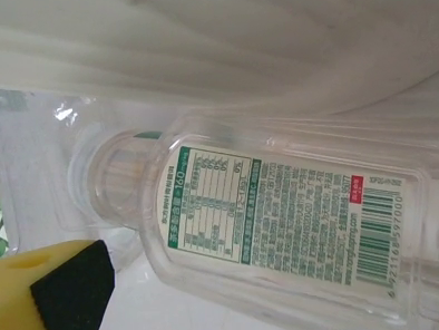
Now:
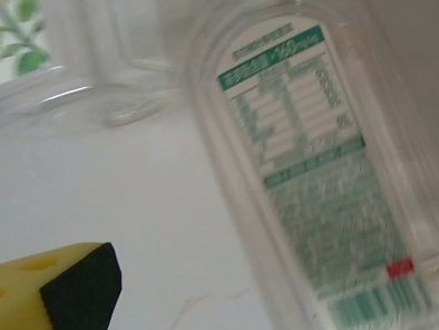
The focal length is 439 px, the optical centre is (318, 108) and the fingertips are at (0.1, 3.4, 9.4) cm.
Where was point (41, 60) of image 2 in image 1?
[4, 247]
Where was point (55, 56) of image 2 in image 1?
[10, 242]
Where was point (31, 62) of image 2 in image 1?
[0, 250]
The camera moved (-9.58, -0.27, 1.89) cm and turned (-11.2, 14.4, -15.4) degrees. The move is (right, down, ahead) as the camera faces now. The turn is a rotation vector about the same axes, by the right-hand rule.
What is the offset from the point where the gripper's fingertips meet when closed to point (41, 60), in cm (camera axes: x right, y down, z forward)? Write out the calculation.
In image 1: (4, 247)
Lens distortion: small
Without the rotation = (4, 247) rotated by (11.2, -14.4, 15.4) degrees = (-213, 57)
Disparity in x = -213 - 41 = -254 px
Pixels from centre = -213 - 318 = -531 px
Depth = (focal length * move right - pixels from centre * move ahead) / disparity = (439 * (-9.58) - (-531) * 1.89) / (-254) = (-4205.62 - (-1003.59)) / (-254) = -3202.03 / (-254) = 12.6 cm
Right of the camera = (x - centre x) * depth / focal length = (41 - 318) * 12.6 / 439 = -8.0 cm
Down from the camera = (y - centre y) * depth / focal length = (60 - 108) * 12.6 / 439 = -1.4 cm
Offset = (right, down, depth) - fingertips = (-8.0, -1.4, 12.6) - (0.1, 3.4, 9.4) = (-8.1, -4.8, 3.2) cm
Would the fingertips close on that exact spot? no
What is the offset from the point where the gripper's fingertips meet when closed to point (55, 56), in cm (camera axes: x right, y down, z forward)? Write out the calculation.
In image 1: (10, 242)
Lens distortion: small
Without the rotation = (10, 242) rotated by (11.2, -14.4, 15.4) degrees = (-203, 53)
Disparity in x = -203 - 55 = -258 px
Pixels from centre = -203 - 318 = -521 px
Depth = (focal length * move right - pixels from centre * move ahead) / disparity = (439 * (-9.58) - (-521) * 1.89) / (-258) = (-4205.62 - (-984.69)) / (-258) = -3220.93 / (-258) = 12.5 cm
Right of the camera = (x - centre x) * depth / focal length = (55 - 318) * 12.5 / 439 = -7.5 cm
Down from the camera = (y - centre y) * depth / focal length = (56 - 108) * 12.5 / 439 = -1.5 cm
Offset = (right, down, depth) - fingertips = (-7.5, -1.5, 12.5) - (0.1, 3.4, 9.4) = (-7.6, -4.9, 3.1) cm
Would the fingertips close on that exact spot? no
